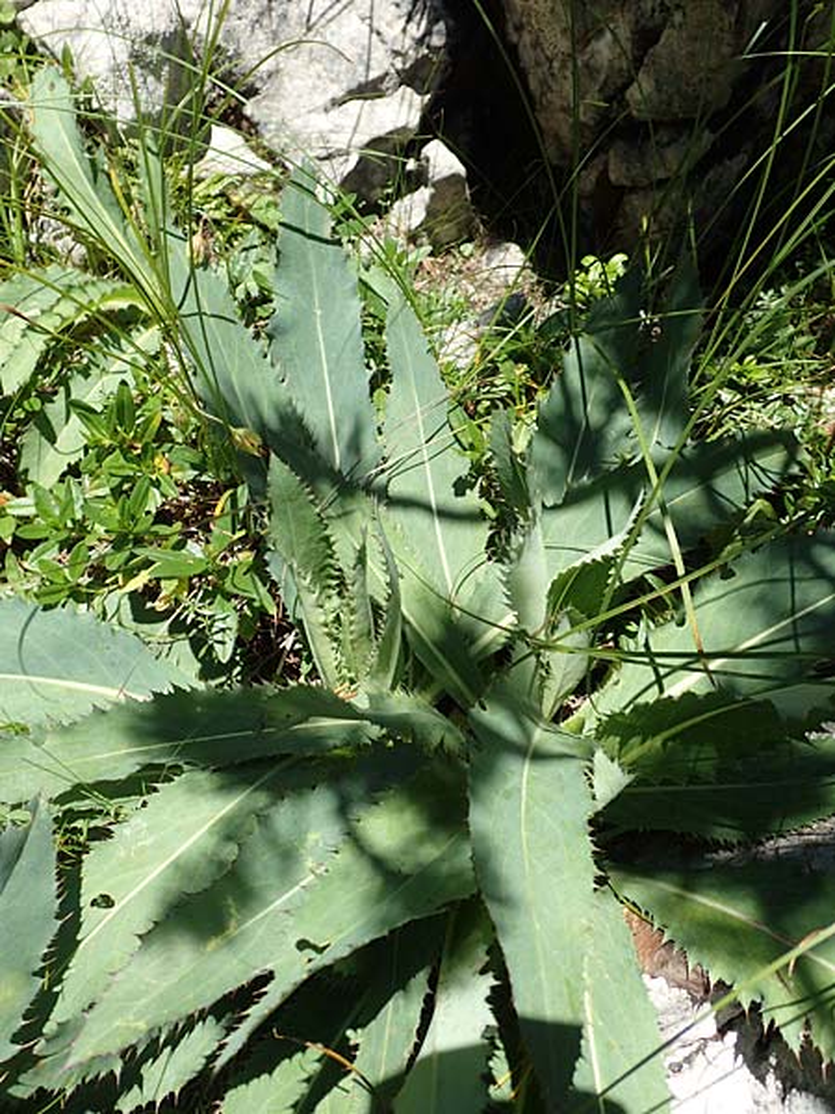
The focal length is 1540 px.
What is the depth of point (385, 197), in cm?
137.6
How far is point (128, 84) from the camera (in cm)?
128.3
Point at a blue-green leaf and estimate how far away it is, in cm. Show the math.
Pixel: (537, 873)
Edge pixels: (514, 687), (559, 1107)
Size in pixels = √((559 − 514)² + (1107 − 687)²) = 422 px
True size ≈ 21.9 cm
Distance = focal length × true size ÷ size in pixels = 1540 × 21.9 ÷ 422 = 79.9 cm
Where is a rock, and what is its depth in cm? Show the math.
Pixel: (435, 201)
Edge pixels: (425, 238), (448, 147)
Size in pixels = √((448 − 425)² + (238 − 147)²) = 94 px
True size ≈ 8.3 cm
Distance = focal length × true size ÷ size in pixels = 1540 × 8.3 ÷ 94 = 136.0 cm
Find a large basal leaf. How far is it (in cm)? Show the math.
Pixel: (292, 905)
Edge pixels: (51, 1049), (462, 797)
Size in pixels = √((462 − 51)² + (1049 − 797)²) = 482 px
True size ≈ 26.0 cm
Distance = focal length × true size ÷ size in pixels = 1540 × 26.0 ÷ 482 = 83.1 cm
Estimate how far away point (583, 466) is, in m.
1.048
